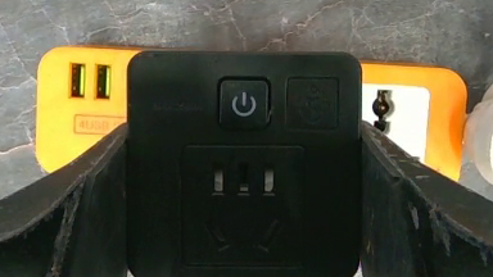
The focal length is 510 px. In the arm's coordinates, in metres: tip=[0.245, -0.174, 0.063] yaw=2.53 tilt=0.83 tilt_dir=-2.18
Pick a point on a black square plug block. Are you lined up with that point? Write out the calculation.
Black square plug block: at (244, 163)
Going straight down, the gripper lands at: (248, 137)
Gap right in the image ≈ -0.001 m
Gap up in the image ≈ -0.002 m
Image right, in the arm's axes = (cos(yaw), sin(yaw)) = (cos(2.53), sin(2.53)) = (-0.819, 0.574)
Image up, in the arm's axes = (-sin(yaw), cos(yaw)) = (-0.574, -0.819)
Move = gap right * image right + gap up * image up = -0.001 * (-0.819, 0.574) + (-0.002) * (-0.574, -0.819) = (0.002, 0.001) m
Goal = tip + move = (0.245, -0.174) + (0.002, 0.001) = (0.247, -0.173) m
Distance to move = sqrt(0.002^2 + 0.001^2) = 0.002 m
Lined up (within 0.02 m)? 0.002 < 0.02, so yes
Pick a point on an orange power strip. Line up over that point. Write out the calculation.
Orange power strip: at (80, 92)
Going straight down, the gripper lands at: (248, 137)
Gap right in the image ≈ -0.063 m
Gap up in the image ≈ 0.011 m
Image right, in the arm's axes = (cos(yaw), sin(yaw)) = (cos(2.53), sin(2.53)) = (-0.819, 0.574)
Image up, in the arm's axes = (-sin(yaw), cos(yaw)) = (-0.574, -0.819)
Move = gap right * image right + gap up * image up = -0.063 * (-0.819, 0.574) + 0.011 * (-0.574, -0.819) = (0.045, -0.045) m
Goal = tip + move = (0.245, -0.174) + (0.045, -0.045) = (0.290, -0.219) m
Distance to move = sqrt(0.045^2 + (-0.045)^2) = 0.064 m
Lined up before the move (within 0.02 m)? 0.064 >= 0.02, so no
